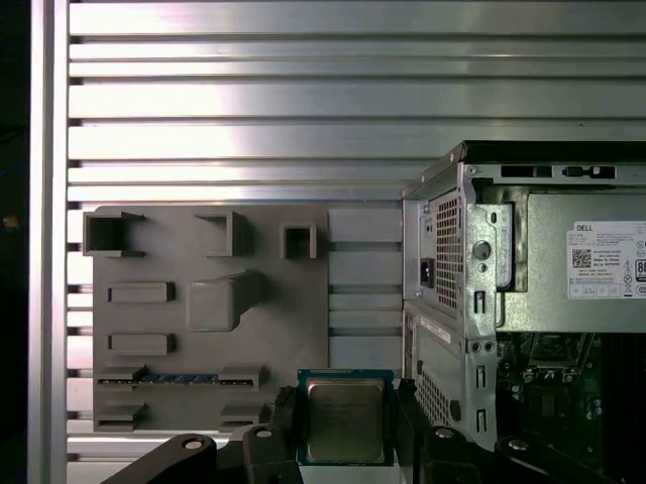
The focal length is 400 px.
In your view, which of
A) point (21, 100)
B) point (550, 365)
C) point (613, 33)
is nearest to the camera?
point (550, 365)

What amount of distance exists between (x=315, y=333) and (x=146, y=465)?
285 mm

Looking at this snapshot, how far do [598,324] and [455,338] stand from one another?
7.9 centimetres

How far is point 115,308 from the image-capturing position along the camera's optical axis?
0.371 meters

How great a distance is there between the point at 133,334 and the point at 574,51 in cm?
49.1

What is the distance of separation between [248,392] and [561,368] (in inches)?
11.14

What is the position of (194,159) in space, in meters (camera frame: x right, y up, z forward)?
(-0.121, 0.084, 0.381)

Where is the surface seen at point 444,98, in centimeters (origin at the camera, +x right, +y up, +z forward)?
(11.7, 14.2, 37.7)

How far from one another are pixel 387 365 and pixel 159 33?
0.384 metres

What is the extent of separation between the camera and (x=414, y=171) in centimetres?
37.7

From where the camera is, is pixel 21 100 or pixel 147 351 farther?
pixel 21 100

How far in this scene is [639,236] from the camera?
0.217m

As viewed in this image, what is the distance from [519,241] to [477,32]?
264mm

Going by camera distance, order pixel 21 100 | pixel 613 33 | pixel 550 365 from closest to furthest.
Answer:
pixel 550 365 < pixel 613 33 < pixel 21 100

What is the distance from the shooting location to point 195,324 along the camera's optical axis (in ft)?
0.755

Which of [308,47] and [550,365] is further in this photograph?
[308,47]

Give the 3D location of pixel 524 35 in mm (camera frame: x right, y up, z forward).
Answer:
(193, 202, 376)

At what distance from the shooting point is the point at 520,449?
99 millimetres

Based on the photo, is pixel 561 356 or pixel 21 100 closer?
pixel 561 356

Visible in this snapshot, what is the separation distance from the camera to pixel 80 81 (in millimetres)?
384

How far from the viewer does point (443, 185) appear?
0.890ft

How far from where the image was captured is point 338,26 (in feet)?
1.242

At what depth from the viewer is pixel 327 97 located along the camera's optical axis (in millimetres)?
379
